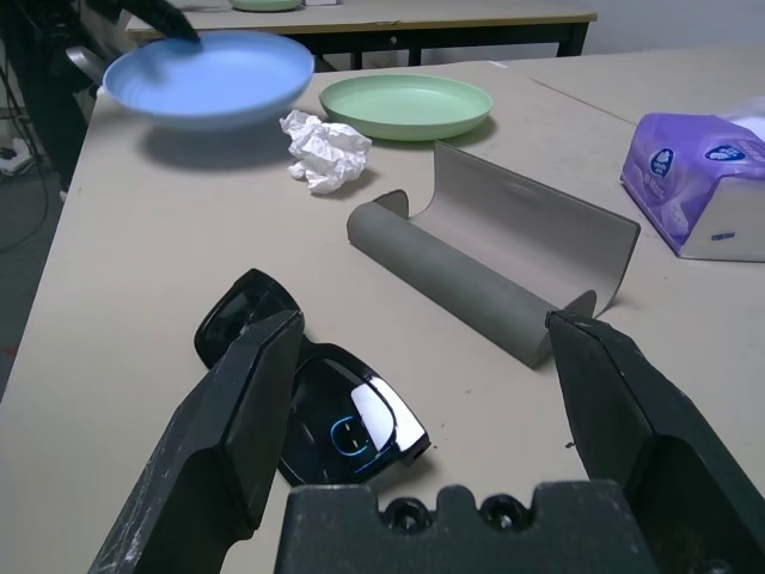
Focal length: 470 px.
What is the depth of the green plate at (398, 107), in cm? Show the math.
Physical span ≈ 18.2 cm
Edges: (324, 107), (490, 107)
Span in pixels = 490 - 324 = 166 px
Depth = focal length · physical span / span in pixels = 470 · 18.2 / 166 = 51.5 cm
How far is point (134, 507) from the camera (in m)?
0.068
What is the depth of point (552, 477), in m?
0.185
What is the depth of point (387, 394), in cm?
19.8
